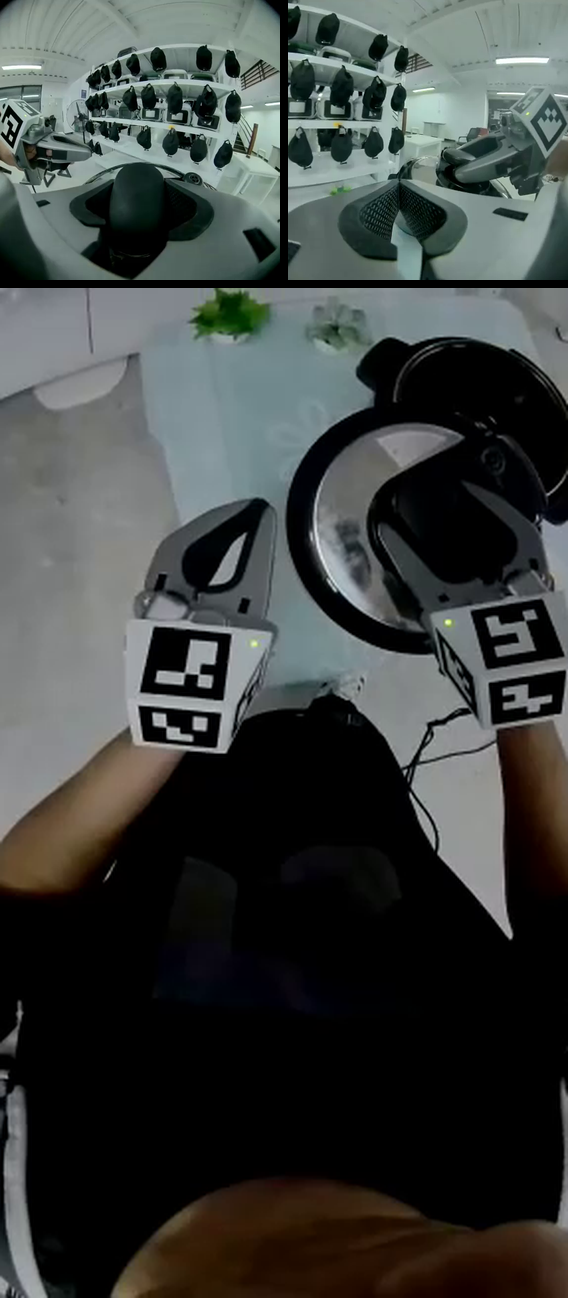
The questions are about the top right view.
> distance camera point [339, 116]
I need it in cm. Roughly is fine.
66 centimeters.
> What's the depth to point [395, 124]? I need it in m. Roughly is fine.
0.96 meters.
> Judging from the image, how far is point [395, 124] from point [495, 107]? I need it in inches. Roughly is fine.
206 inches.
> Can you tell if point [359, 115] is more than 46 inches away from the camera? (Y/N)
N.
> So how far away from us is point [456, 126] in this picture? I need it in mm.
4343 millimeters.
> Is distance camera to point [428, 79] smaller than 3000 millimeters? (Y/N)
N.
